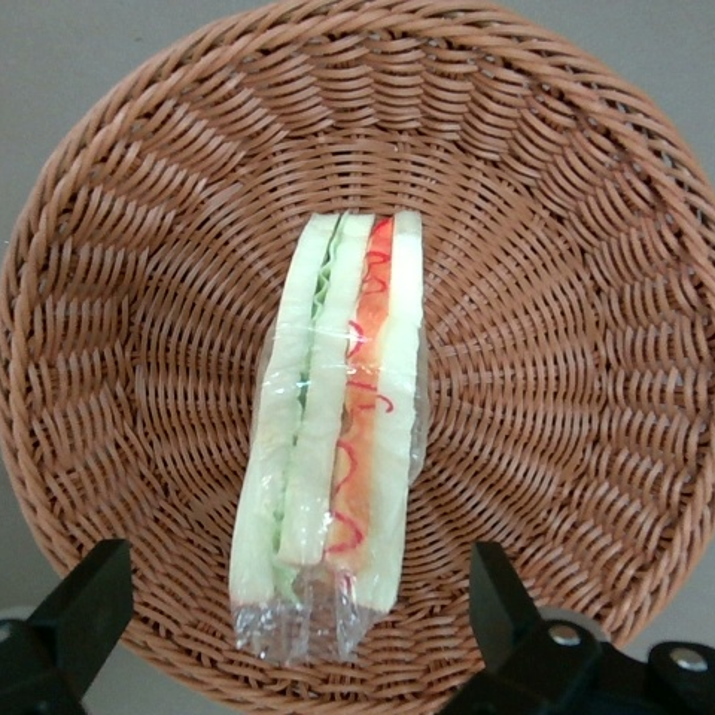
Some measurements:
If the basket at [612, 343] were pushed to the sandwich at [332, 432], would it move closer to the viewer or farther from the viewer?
closer
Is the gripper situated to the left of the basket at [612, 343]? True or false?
True.
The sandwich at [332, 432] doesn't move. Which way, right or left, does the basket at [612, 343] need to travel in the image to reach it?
left
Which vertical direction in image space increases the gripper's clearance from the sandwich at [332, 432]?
down
